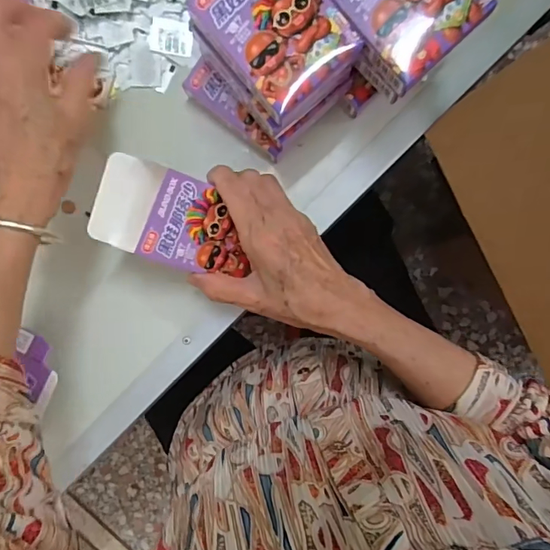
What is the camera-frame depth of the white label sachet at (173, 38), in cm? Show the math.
Edges: (147, 38), (193, 38)
Physical size across the view: about 3.7 cm
Size in the image = 193 - 147 = 46 px
Focal length: about 450 px
Distance = focal length * physical size / size in the image = 450 * 3.7 / 46 = 36.2 cm
